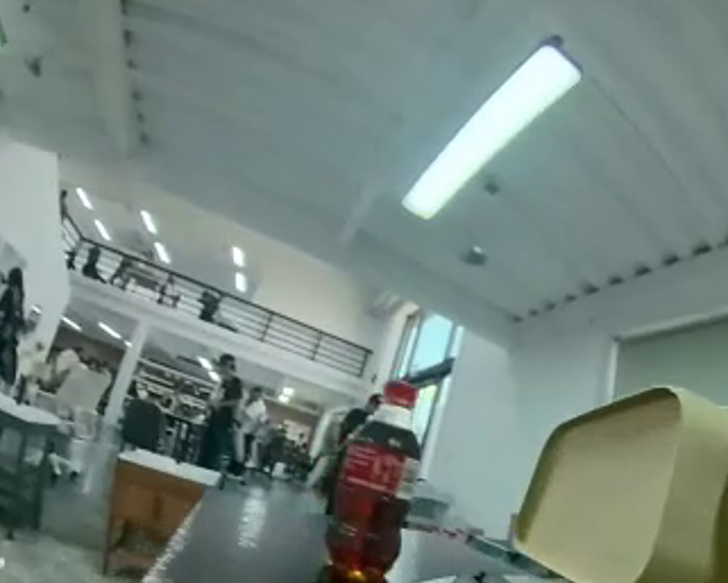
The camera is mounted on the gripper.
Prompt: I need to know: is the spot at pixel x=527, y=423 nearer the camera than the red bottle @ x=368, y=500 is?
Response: no

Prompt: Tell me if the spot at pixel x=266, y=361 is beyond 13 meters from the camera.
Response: no

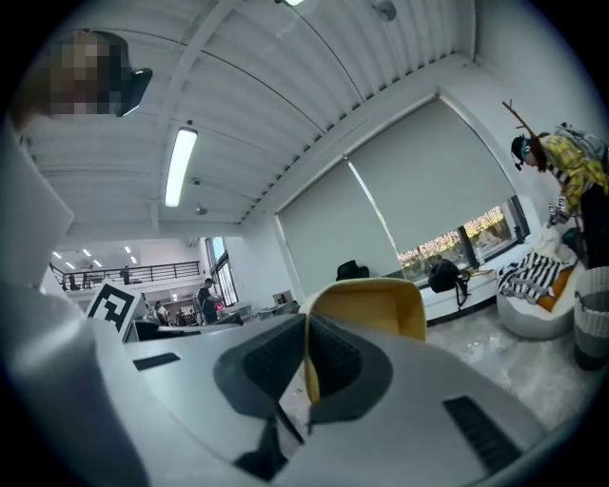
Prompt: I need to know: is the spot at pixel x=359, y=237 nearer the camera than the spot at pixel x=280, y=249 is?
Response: yes

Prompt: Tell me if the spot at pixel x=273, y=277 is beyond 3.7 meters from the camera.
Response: no

